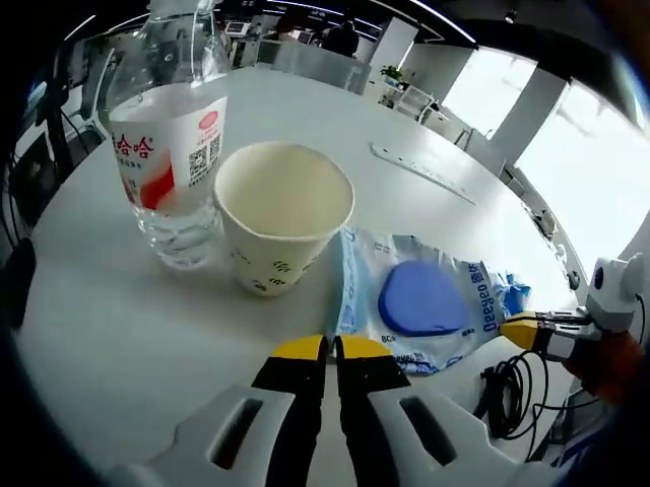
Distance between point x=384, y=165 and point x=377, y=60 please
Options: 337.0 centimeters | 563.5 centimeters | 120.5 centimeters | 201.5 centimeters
563.5 centimeters

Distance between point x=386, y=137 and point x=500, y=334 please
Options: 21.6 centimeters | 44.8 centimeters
44.8 centimeters

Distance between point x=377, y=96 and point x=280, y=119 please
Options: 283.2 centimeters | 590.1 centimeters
283.2 centimeters

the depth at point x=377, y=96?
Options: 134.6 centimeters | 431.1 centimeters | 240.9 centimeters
240.9 centimeters

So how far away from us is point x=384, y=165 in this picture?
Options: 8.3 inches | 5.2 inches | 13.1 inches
13.1 inches

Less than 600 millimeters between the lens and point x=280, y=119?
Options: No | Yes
Yes

